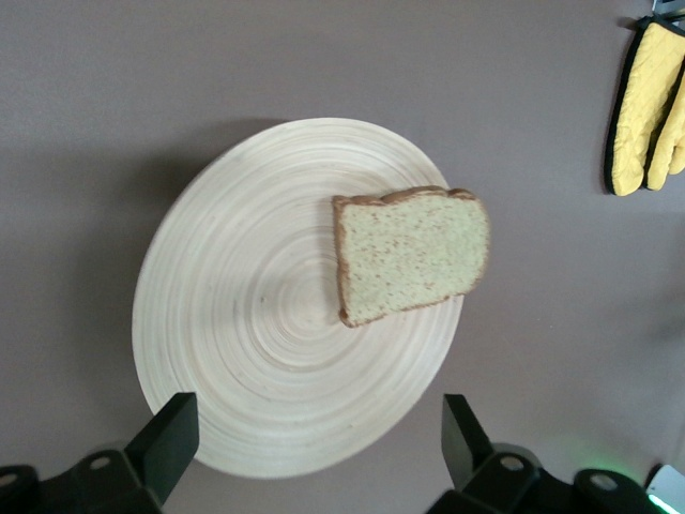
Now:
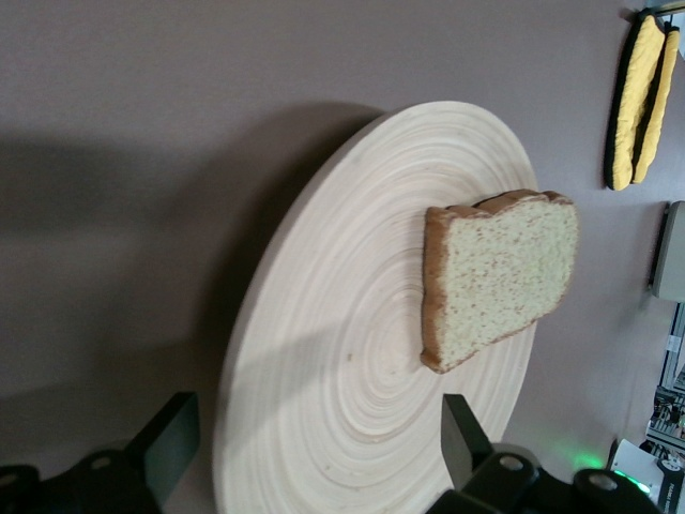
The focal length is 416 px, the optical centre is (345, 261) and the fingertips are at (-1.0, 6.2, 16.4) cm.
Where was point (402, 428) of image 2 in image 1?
[320, 367]
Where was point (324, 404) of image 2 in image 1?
[238, 328]
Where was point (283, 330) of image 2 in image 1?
[188, 269]
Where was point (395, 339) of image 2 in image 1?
[310, 295]
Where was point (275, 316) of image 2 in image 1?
[178, 257]
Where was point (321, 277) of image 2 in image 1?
[225, 237]
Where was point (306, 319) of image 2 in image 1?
[213, 265]
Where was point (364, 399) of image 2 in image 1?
[279, 335]
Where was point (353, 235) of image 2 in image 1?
[255, 210]
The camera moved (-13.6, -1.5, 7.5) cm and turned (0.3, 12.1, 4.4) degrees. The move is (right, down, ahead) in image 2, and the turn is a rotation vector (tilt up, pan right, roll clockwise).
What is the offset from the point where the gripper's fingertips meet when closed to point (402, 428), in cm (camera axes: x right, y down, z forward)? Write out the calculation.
Match in image 1: (320, 367)
Lens distortion: small
With the camera's turn undone = (320, 367) rotated by (-0.3, -12.1, -4.4) degrees = (238, 378)
Parallax in x = 238 - 402 = -164 px
Pixels from centre = 238 - 345 = -107 px
Depth = (focal length × move right - pixels from centre × move ahead) / parallax = (416 × (-13.6) - (-107) × 7.5) / (-164) = (-5657.6 - (-802.5)) / (-164) = -4855.1 / (-164) = 29.6 cm
Right of the camera = (x - centre x) × depth / focal length = (402 - 345) × 29.6 / 416 = 4.1 cm
Down from the camera = (y - centre y) × depth / focal length = (428 - 261) × 29.6 / 416 = 11.9 cm
Offset = (right, down, depth) - fingertips = (4.1, 11.9, 29.6) - (-1.0, 6.2, 16.4) = (5.1, 5.7, 13.2) cm
If I closed now, would that point be between the fingertips? no
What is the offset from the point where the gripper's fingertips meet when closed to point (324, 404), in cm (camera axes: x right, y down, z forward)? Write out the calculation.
Match in image 1: (238, 328)
Lens distortion: small
With the camera's turn undone = (238, 328) rotated by (-0.3, -12.1, -4.4) degrees = (144, 348)
Parallax in x = 144 - 324 = -180 px
Pixels from centre = 144 - 345 = -201 px
Depth = (focal length × move right - pixels from centre × move ahead) / parallax = (416 × (-13.6) - (-201) × 7.5) / (-180) = (-5657.6 - (-1507.5)) / (-180) = -4150.1 / (-180) = 23.1 cm
Right of the camera = (x - centre x) × depth / focal length = (324 - 345) × 23.1 / 416 = -1.2 cm
Down from the camera = (y - centre y) × depth / focal length = (404 - 261) × 23.1 / 416 = 7.9 cm
Offset = (right, down, depth) - fingertips = (-1.2, 7.9, 23.1) - (-1.0, 6.2, 16.4) = (-0.2, 1.7, 6.7) cm
If I closed now, would that point be between the fingertips? no
